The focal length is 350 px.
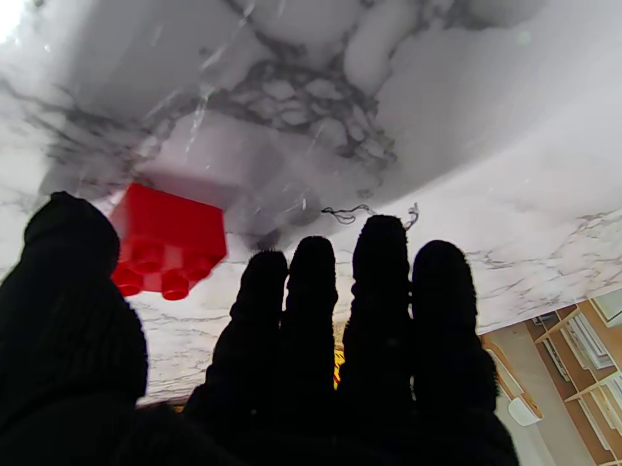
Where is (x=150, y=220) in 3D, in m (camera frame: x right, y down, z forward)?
(-0.046, -0.004, 0.100)

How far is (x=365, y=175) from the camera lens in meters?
0.13

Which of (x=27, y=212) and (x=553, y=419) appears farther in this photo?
(x=553, y=419)

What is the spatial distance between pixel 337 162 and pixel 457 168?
2.01 inches

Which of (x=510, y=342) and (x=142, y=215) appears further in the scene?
(x=510, y=342)

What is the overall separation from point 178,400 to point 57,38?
412 millimetres

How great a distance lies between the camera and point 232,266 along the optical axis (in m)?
0.16

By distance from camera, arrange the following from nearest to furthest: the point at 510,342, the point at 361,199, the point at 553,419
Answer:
the point at 361,199
the point at 553,419
the point at 510,342

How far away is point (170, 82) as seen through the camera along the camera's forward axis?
81 mm

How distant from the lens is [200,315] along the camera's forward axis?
200mm

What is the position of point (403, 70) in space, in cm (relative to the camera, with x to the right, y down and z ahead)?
(2.4, -4.2, 9.5)

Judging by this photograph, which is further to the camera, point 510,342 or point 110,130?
point 510,342

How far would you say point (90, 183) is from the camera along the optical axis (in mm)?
99

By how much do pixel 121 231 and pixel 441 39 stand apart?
98mm

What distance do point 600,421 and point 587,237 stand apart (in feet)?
2.08

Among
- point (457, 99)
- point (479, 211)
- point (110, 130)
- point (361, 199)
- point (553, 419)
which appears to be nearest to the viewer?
point (110, 130)

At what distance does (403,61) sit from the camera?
93mm

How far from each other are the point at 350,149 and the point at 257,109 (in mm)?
35

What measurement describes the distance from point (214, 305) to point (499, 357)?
74.3 cm

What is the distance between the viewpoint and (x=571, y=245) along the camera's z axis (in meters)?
0.25

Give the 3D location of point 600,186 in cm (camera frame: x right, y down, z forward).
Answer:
(14.1, -2.3, 18.0)

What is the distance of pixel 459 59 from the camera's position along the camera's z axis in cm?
9.7

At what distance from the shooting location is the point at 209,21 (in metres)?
0.07
